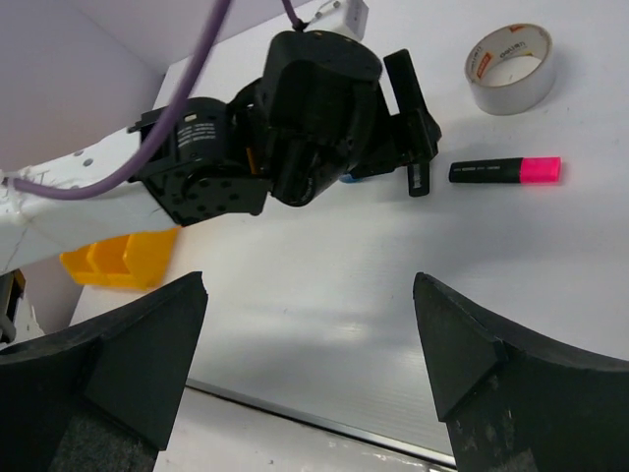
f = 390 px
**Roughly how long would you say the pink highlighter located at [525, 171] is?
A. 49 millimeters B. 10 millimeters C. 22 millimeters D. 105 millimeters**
D

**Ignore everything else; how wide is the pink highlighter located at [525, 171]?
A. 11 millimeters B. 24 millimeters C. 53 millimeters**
B

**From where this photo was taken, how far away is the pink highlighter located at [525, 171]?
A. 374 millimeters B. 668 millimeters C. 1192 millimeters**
A

